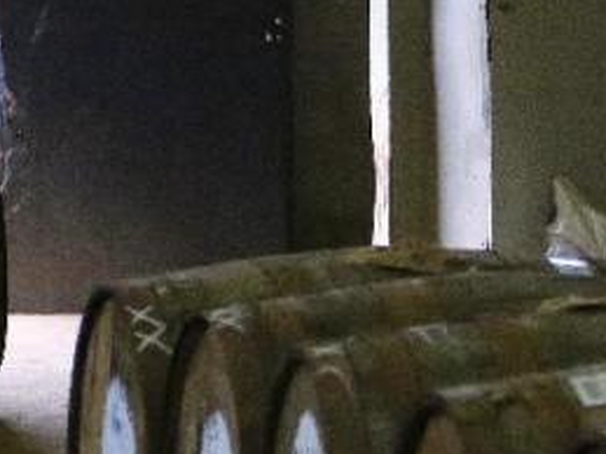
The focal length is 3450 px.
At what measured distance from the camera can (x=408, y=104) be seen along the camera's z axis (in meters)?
10.2

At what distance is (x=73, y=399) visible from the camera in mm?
5902

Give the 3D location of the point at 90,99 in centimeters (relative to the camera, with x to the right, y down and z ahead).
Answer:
(-69, -41, 1117)

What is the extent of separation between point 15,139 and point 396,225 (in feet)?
5.30

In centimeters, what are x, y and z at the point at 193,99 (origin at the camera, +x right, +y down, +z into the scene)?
(-36, -41, 1121)

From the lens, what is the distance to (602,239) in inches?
377

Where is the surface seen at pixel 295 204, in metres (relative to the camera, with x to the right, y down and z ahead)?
(-0.02, -0.07, 11.37)

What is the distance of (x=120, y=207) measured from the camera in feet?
36.7

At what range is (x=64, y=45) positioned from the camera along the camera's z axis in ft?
36.6

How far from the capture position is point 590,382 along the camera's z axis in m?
4.28

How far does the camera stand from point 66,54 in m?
11.2

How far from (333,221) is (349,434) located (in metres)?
6.82

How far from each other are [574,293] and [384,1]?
526 centimetres

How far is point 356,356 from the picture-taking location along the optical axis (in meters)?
4.70

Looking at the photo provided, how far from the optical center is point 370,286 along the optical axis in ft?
16.9
